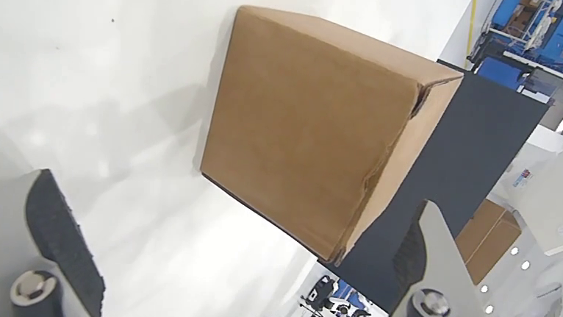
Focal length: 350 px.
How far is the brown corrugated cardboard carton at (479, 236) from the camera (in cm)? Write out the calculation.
Actual span ≈ 13.8 cm
Edge pixels: (465, 225), (502, 255)
Apparent span = √((502 - 465)² + (255 - 225)²) = 48 px
Depth = focal length × actual span / apparent span = 350 × 13.8 / 48 = 100.6 cm
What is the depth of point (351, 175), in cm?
13.6
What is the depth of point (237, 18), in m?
0.152
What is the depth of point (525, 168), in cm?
99.4
